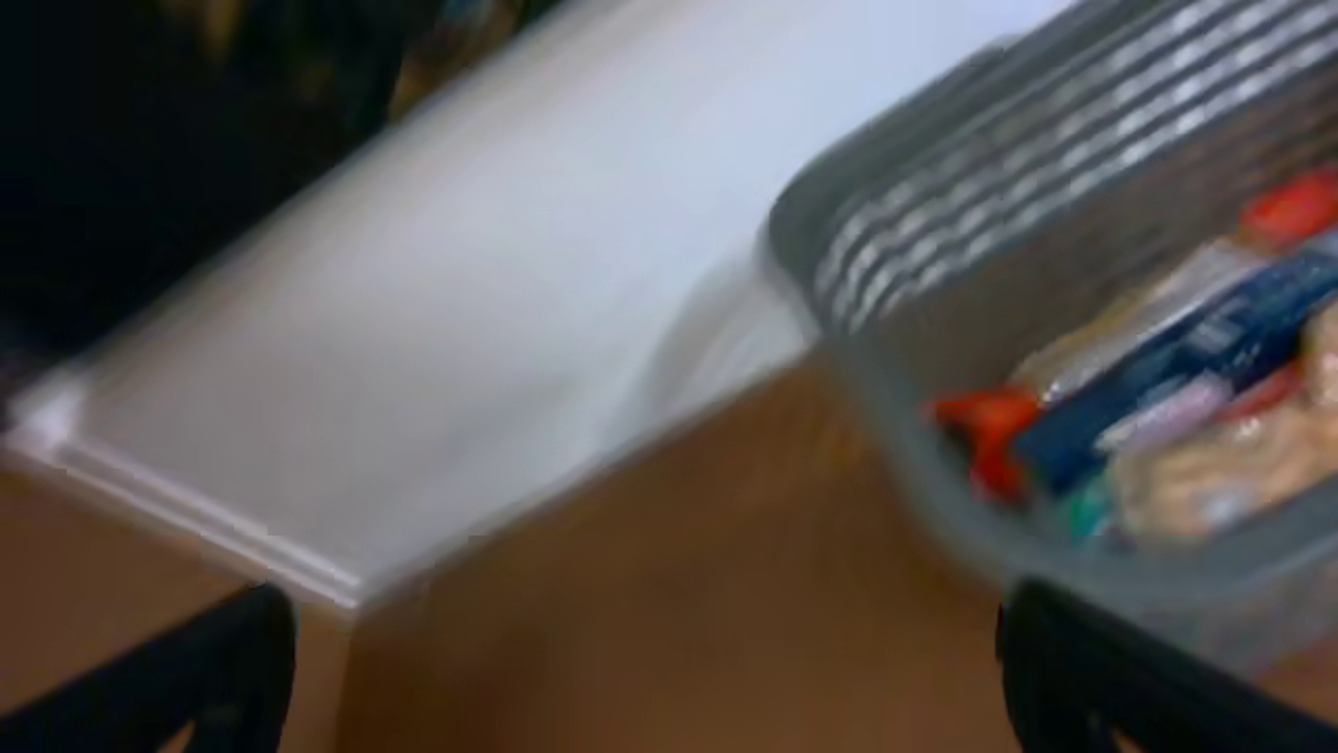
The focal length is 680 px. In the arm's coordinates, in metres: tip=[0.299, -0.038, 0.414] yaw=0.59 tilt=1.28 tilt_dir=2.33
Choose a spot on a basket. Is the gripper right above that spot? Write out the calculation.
Basket: pixel (1052, 174)
Spot straight below the gripper: below the image
Gap right in the image ≈ 0.152 m
Gap up in the image ≈ 0.351 m
Image right, in the arm's axes = (cos(yaw), sin(yaw)) = (cos(0.59), sin(0.59)) = (0.831, 0.556)
Image up, in the arm's axes = (-sin(yaw), cos(yaw)) = (-0.556, 0.831)
Move = gap right × image right + gap up × image up = 0.152 × (0.831, 0.556) + 0.351 × (-0.556, 0.831) = (-0.069, 0.376) m
Target = tip + move = (0.299, -0.038) + (-0.069, 0.376) = (0.230, 0.338) m
Distance to move = √((-0.069)² + 0.376²) = 0.382 m
Lined up (within 0.02 m)? 0.382 ≥ 0.02, so no
